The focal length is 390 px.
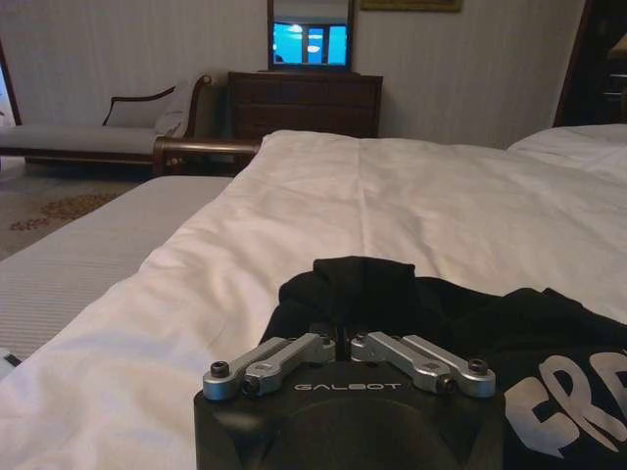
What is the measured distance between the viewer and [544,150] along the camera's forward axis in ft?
4.619

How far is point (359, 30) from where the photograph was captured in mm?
3056

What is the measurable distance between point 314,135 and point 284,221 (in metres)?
0.946

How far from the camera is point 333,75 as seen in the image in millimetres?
2761

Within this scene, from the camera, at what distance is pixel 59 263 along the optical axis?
32.24 inches

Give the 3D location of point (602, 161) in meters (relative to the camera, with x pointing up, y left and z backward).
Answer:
(0.225, -0.832, -1.105)

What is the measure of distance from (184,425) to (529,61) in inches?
145.50

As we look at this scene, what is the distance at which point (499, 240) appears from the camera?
1.862 feet

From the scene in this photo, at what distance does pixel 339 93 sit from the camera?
2800 millimetres

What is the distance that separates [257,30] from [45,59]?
1.805 metres

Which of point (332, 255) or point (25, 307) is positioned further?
point (25, 307)

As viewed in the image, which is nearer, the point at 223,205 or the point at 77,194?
the point at 223,205

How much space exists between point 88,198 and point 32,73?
59.92 inches

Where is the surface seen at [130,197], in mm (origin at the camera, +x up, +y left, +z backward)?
(140, 612, -1284)

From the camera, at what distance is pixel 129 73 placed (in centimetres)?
323.9

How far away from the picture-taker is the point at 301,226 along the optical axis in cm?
56.2
